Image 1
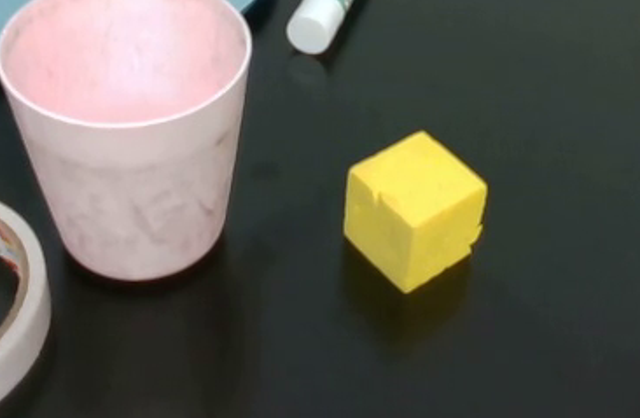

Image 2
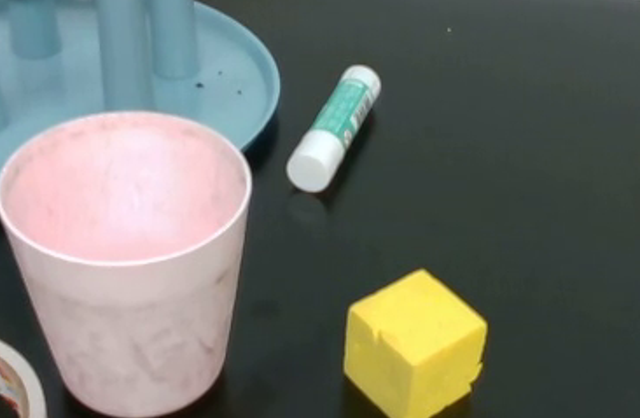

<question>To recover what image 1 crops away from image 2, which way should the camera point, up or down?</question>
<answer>Up.</answer>
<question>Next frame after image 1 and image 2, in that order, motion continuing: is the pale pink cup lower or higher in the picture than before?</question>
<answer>Lower.</answer>
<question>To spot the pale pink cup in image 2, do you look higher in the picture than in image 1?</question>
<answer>No.</answer>
